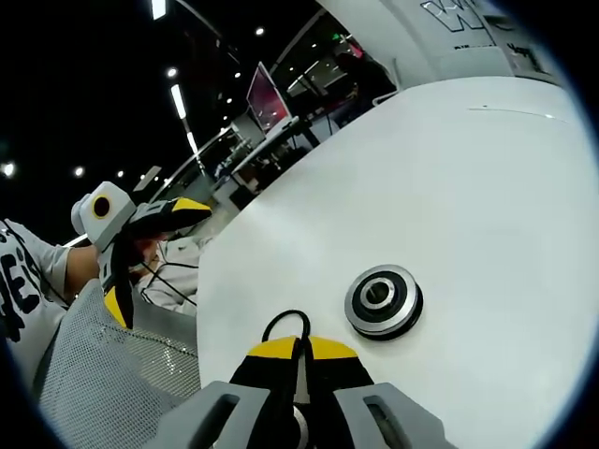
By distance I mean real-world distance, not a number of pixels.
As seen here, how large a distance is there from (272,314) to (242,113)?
204.79 inches

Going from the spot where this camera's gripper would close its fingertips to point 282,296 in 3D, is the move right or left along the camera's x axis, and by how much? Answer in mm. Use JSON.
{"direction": "left", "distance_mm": 21}

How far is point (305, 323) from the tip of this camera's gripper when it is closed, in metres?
0.006

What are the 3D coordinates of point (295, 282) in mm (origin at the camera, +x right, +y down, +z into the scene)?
(-6, 39, 175)

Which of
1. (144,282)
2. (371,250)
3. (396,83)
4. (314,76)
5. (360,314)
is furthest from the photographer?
(314,76)

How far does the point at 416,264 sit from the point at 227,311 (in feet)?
0.638

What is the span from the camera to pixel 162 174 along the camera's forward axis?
143.43 inches

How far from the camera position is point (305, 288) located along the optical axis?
0.161 m

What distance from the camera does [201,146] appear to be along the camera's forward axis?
398.1 cm

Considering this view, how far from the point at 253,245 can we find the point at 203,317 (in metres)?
0.131

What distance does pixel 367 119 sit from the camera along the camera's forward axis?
20.32 inches

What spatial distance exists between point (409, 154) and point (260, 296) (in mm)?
249

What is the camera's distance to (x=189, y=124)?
2898 millimetres

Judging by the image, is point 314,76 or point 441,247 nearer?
point 441,247

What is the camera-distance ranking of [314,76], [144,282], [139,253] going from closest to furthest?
[139,253] → [144,282] → [314,76]

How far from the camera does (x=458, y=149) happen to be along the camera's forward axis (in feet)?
0.522

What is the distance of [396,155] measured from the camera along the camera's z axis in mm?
233

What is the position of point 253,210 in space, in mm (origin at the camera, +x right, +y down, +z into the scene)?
(-113, -65, 449)

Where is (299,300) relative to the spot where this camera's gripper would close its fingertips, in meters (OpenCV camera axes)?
(-0.005, -0.012, 0.029)

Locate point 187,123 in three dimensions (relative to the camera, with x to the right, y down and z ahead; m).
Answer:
(-2.069, -2.110, 2.702)

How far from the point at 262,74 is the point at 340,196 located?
54.3 centimetres

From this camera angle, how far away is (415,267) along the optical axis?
0.112 m

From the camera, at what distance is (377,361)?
0.278 ft

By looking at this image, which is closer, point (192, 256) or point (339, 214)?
point (339, 214)

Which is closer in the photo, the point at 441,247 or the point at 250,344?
the point at 441,247

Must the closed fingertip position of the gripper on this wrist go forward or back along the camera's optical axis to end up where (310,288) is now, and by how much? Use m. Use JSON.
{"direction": "forward", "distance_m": 0.033}
